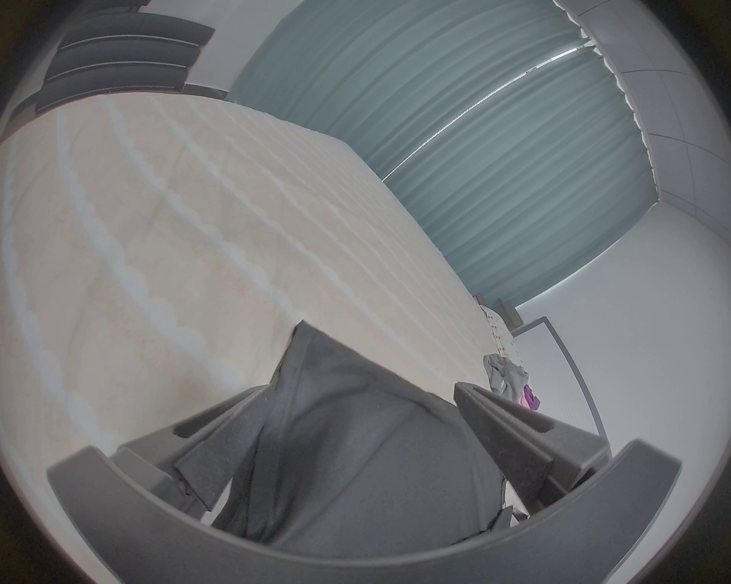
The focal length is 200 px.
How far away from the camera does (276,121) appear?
1.399 feet

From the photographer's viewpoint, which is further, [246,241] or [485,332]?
[485,332]

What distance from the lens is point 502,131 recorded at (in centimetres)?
96.3

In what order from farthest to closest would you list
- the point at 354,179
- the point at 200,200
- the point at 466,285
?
1. the point at 466,285
2. the point at 354,179
3. the point at 200,200

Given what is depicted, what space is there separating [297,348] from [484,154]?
1675mm

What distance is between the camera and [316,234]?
269 millimetres

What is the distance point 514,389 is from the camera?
52.0cm

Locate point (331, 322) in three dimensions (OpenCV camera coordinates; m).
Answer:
(-0.035, 0.032, 0.206)

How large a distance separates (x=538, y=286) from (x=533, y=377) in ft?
3.052

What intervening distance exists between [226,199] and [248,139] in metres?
0.200

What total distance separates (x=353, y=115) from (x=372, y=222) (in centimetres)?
133.0

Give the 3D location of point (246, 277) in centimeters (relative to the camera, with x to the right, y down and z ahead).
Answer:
(-10.1, -1.3, 15.4)

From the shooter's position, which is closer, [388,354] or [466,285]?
[388,354]

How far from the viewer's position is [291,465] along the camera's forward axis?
9.6 centimetres

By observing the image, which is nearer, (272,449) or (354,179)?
(272,449)

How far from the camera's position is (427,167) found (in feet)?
4.131

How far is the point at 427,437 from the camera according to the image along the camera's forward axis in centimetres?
20.5

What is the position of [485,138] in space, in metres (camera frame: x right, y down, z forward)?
(0.853, -1.089, 1.034)

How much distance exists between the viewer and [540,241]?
51.51 inches

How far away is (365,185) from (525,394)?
108.6cm

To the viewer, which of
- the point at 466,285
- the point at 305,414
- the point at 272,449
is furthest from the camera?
the point at 466,285

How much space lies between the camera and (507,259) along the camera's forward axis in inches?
58.71

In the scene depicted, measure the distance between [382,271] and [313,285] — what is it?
7.08 inches
